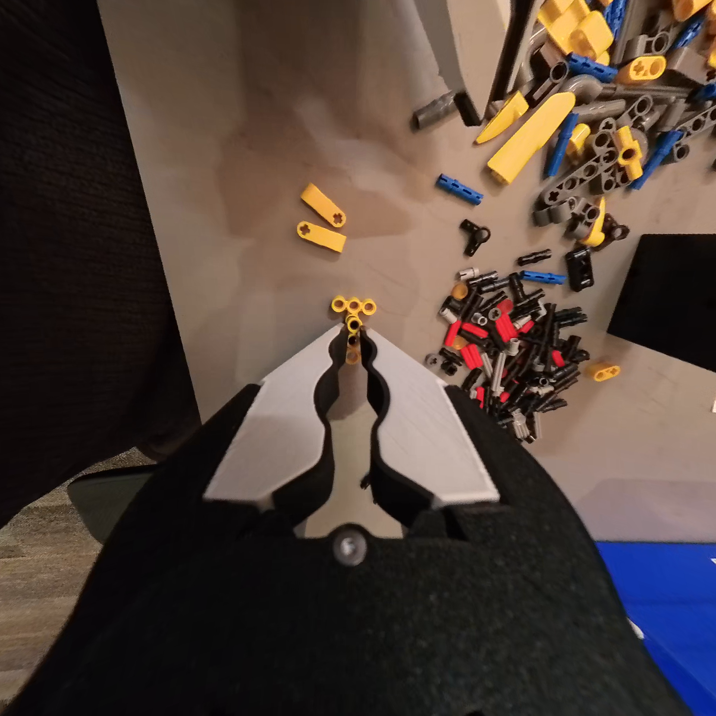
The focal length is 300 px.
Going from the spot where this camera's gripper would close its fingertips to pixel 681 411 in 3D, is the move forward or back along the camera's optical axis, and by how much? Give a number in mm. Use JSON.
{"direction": "forward", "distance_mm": 60}

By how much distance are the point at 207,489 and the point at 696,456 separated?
0.34 meters

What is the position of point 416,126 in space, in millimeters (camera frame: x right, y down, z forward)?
(27, -106, 137)

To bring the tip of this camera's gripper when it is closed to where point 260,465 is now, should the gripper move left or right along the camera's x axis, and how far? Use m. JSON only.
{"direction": "left", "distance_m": 0.023}

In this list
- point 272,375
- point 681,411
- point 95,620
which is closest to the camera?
point 95,620

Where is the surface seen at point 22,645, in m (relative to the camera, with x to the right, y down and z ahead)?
(-1.508, 1.293, 1.350)

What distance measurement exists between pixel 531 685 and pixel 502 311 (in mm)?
161

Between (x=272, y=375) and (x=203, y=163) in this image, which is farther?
(x=203, y=163)

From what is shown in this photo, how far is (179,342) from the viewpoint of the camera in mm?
195

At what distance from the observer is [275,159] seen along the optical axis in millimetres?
138

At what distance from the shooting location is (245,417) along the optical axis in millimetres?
84

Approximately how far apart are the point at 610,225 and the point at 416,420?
0.16 metres

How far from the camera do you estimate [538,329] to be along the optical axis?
17.7 centimetres

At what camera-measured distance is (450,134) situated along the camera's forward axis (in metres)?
0.14

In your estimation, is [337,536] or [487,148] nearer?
[337,536]

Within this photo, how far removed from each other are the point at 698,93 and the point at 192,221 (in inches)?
9.44

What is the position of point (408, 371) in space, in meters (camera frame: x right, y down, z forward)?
(0.017, 0.005, 0.103)

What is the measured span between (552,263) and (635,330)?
5.9 cm

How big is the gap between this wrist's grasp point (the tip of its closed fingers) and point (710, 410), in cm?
26.4

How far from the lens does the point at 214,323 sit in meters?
0.16

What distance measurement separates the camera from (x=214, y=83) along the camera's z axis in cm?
12.6

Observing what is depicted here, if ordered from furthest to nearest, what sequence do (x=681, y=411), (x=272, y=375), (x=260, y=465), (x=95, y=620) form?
(x=681, y=411), (x=272, y=375), (x=260, y=465), (x=95, y=620)

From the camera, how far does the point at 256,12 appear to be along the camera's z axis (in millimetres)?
119

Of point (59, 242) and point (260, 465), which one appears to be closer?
point (260, 465)

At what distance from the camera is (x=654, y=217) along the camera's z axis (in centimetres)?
16.0

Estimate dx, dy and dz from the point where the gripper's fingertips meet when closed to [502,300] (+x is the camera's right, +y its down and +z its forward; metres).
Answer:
(0.080, -0.017, 0.014)

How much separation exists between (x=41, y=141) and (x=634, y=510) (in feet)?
1.42
